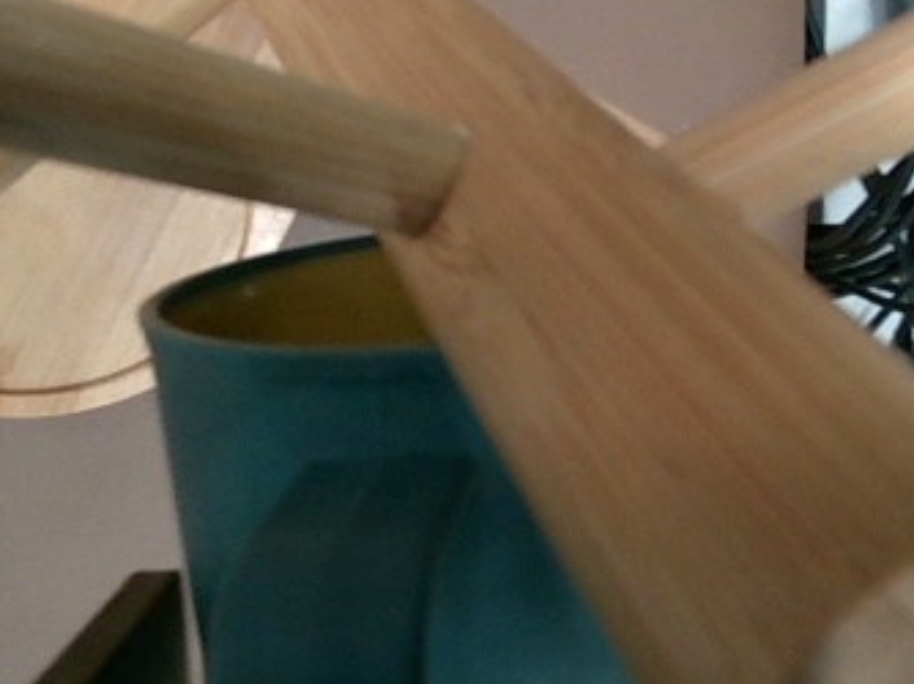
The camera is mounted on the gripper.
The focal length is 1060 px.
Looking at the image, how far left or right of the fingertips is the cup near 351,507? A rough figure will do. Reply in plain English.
Approximately 7 mm left.
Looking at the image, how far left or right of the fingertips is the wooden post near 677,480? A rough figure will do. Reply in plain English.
Approximately 17 mm right.
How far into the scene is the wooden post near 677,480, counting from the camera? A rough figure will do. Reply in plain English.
Looks like 55 mm.
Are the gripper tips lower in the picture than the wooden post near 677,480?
Yes.
